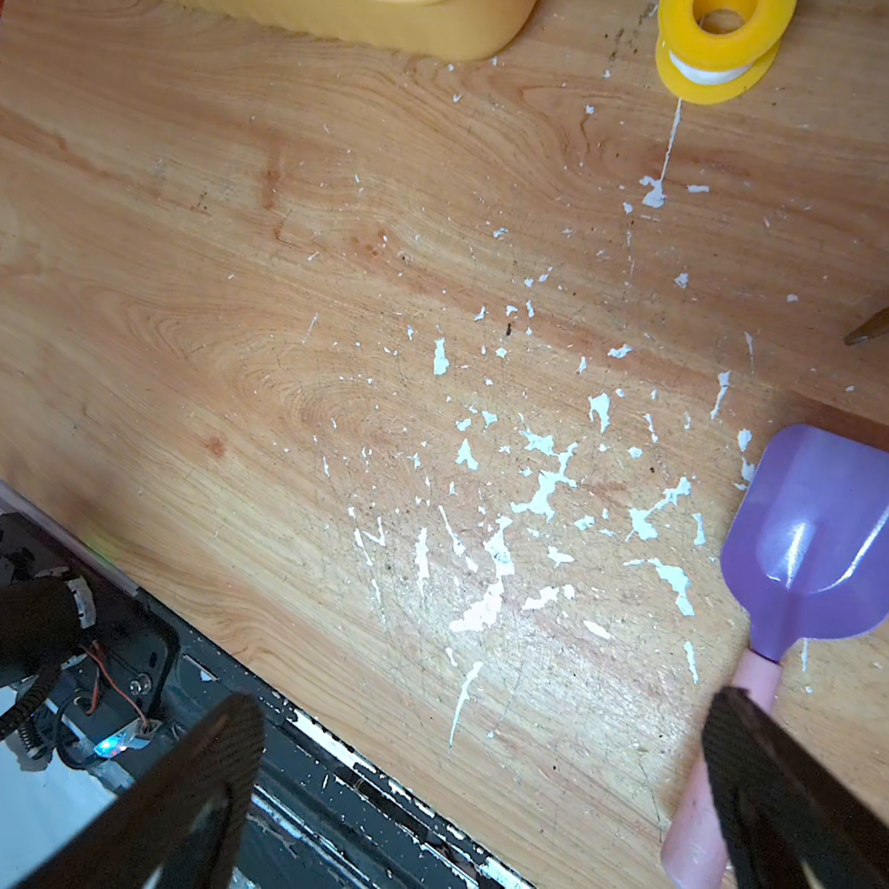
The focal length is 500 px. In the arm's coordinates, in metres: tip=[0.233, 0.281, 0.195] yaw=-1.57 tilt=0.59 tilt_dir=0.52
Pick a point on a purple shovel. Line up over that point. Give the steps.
Purple shovel: at (843, 513)
Spot straight below the gripper: (594, 549)
Gap right in the image ≈ 0.111 m
Gap up in the image ≈ 0.023 m
Image right, in the arm's axes = (cos(yaw), sin(yaw)) = (cos(-1.57), sin(-1.57)) = (0.001, -1.000)
Image up, in the arm's axes = (-sin(yaw), cos(yaw)) = (1.000, 0.001)
Move = gap right × image right + gap up × image up = 0.111 × (0.001, -1.000) + 0.023 × (1.000, 0.001) = (0.023, -0.111) m
Target = tip + move = (0.233, 0.281) + (0.023, -0.111) = (0.256, 0.170) m
Distance to move = √(0.023² + (-0.111)²) = 0.113 m
Lined up before the move (within 0.02 m)? 0.113 ≥ 0.02, so no
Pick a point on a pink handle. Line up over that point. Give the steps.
Pink handle: at (695, 850)
Spot straight below the gripper: (594, 549)
Gap right in the image ≈ 0.047 m
Gap up in the image ≈ -0.117 m
Image right, in the arm's axes = (cos(yaw), sin(yaw)) = (cos(-1.57), sin(-1.57)) = (0.001, -1.000)
Image up, in the arm's axes = (-sin(yaw), cos(yaw)) = (1.000, 0.001)
Move = gap right × image right + gap up × image up = 0.047 × (0.001, -1.000) + (-0.117) × (1.000, 0.001) = (-0.117, -0.047) m
Target = tip + move = (0.233, 0.281) + (-0.117, -0.047) = (0.116, 0.234) m
Distance to move = √((-0.117)² + (-0.047)²) = 0.126 m
Lined up before the move (within 0.02 m)? 0.126 ≥ 0.02, so no
